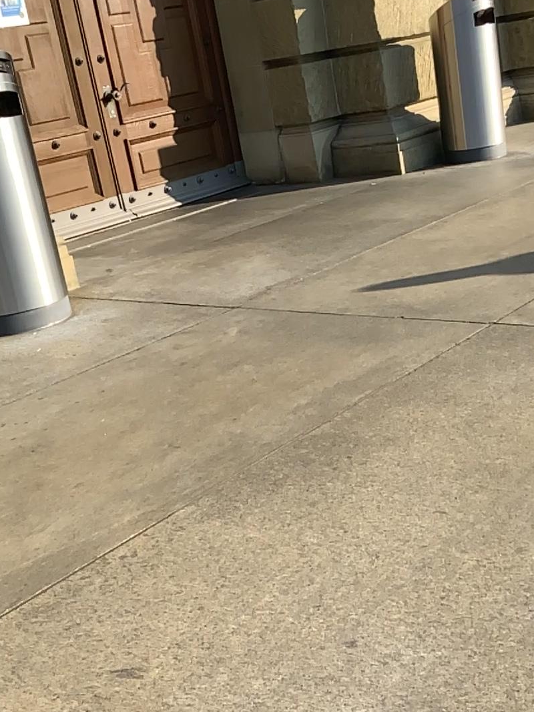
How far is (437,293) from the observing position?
4360mm

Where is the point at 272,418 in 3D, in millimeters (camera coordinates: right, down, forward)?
(18, 198, 3331)

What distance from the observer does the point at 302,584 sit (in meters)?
2.35

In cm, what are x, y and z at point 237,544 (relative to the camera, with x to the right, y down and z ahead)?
(-7, 46, 259)

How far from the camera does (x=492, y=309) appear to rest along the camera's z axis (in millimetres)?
4056

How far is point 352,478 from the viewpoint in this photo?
2.82 metres

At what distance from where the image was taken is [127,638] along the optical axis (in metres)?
2.27

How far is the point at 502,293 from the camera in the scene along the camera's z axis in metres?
4.22

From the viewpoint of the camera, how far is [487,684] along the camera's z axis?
1899mm

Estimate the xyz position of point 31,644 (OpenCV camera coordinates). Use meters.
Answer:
(-0.51, 0.62, 2.34)

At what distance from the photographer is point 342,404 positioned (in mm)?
3346

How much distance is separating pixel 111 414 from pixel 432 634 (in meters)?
1.80

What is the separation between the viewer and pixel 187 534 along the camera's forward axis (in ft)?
8.84
